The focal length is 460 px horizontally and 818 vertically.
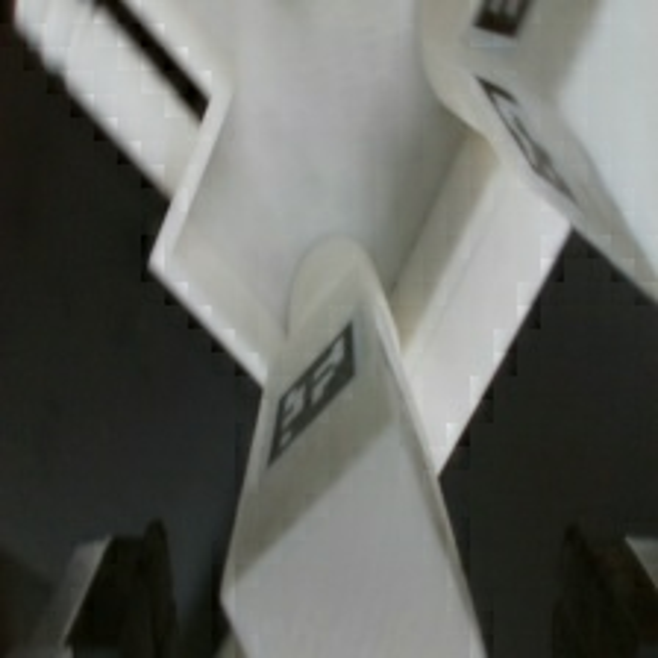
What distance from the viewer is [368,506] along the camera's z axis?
0.070m

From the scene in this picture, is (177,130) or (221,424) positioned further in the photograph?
(221,424)

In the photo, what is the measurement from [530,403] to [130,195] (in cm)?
15.0

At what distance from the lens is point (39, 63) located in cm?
13.7

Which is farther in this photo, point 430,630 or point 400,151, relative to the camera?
point 400,151

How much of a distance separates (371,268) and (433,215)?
0.076 ft

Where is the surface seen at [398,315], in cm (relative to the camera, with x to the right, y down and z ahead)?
(2.1, -0.1, 15.3)

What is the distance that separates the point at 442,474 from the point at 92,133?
5.51 inches

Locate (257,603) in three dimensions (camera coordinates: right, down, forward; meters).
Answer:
(-0.012, 0.024, 0.072)

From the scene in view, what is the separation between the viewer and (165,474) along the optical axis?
6.66 inches

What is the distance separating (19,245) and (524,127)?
0.148 meters

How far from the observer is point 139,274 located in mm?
153

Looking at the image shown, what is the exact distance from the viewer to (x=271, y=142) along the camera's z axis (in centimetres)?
14.8

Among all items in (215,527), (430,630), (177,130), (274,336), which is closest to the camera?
(430,630)

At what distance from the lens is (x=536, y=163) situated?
4.04 inches

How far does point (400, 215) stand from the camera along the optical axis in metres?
0.158

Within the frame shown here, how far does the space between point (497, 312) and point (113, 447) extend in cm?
13.3

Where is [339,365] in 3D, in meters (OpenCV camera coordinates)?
(0.001, 0.005, 0.096)

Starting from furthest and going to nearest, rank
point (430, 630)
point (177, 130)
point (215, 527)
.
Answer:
point (215, 527), point (177, 130), point (430, 630)

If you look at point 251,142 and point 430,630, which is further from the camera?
point 251,142

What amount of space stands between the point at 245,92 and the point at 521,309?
0.093 metres

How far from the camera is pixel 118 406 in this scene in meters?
0.162

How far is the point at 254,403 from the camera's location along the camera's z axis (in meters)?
0.167
